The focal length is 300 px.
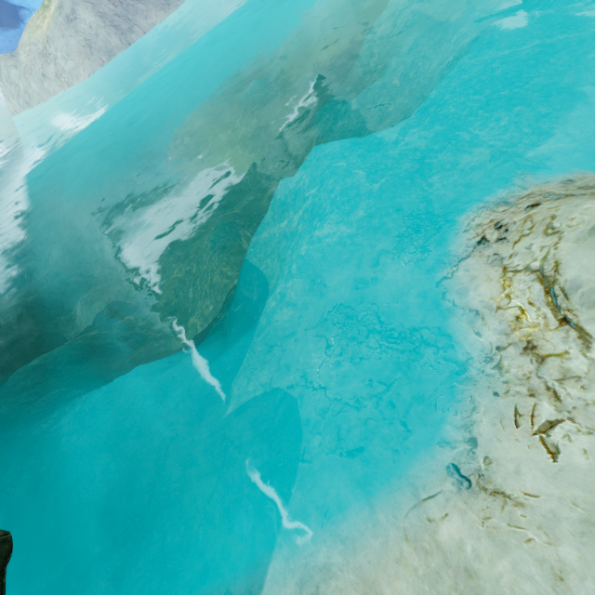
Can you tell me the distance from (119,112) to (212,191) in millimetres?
10319

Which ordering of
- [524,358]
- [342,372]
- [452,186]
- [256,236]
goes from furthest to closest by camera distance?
[256,236]
[452,186]
[342,372]
[524,358]

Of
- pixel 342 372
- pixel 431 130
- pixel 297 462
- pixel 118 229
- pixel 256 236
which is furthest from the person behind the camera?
pixel 118 229

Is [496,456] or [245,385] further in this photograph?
[245,385]

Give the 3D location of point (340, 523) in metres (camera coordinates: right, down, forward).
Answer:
(0.53, 2.79, 3.66)

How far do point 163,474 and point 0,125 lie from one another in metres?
51.4

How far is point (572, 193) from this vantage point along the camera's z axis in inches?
157

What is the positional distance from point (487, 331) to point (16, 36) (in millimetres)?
42873

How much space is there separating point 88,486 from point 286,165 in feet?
63.0

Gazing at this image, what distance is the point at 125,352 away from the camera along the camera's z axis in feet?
45.4

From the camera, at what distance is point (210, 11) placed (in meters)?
25.6

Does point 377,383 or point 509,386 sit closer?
point 509,386

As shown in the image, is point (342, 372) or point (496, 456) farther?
point (342, 372)

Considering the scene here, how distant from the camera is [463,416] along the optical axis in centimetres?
371

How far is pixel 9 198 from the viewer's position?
30.6m

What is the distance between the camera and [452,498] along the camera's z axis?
322cm

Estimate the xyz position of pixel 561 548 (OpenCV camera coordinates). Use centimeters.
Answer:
(221, 211, 249)

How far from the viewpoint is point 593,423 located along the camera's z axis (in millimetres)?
2904

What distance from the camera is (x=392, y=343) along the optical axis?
471cm

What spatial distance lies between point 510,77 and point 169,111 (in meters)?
24.4

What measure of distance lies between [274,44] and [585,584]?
29.7 metres

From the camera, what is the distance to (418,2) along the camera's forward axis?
46.1 ft

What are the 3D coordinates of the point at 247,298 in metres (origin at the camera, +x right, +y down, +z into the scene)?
(-1.57, 0.04, 9.37)
